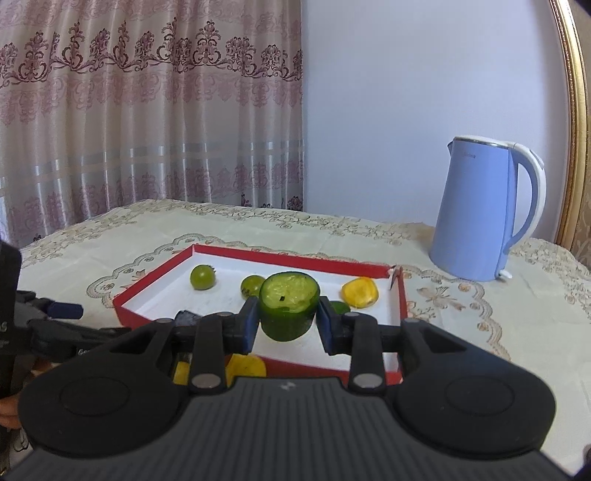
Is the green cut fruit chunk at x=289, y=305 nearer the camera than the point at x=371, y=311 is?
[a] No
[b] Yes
[b] Yes

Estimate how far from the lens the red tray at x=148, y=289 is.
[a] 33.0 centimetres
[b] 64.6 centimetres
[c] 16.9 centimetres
[a] 33.0 centimetres

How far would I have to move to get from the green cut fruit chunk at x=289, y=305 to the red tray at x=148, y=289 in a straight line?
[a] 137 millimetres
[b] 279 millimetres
[b] 279 millimetres

